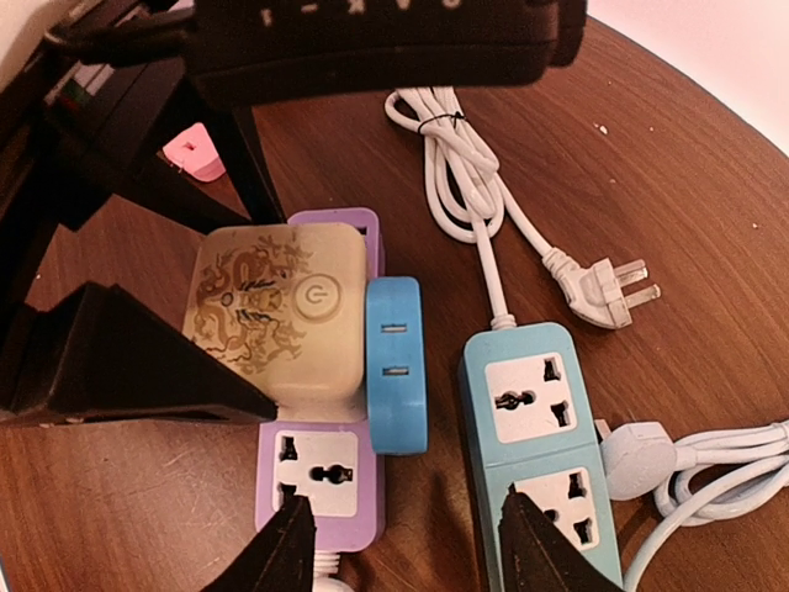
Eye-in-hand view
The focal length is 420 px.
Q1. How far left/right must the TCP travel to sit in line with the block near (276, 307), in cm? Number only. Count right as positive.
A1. -3.7

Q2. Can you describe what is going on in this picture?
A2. Black robotic fingers surround a cream block on a brown wooden table with power strips and white cables.

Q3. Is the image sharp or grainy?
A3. Somewhat grainy

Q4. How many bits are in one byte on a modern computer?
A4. Eight bits

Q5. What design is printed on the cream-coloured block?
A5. A dragon design

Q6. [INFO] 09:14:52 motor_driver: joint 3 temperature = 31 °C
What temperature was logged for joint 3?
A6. The logged temperature for joint 3 was 31 °C.

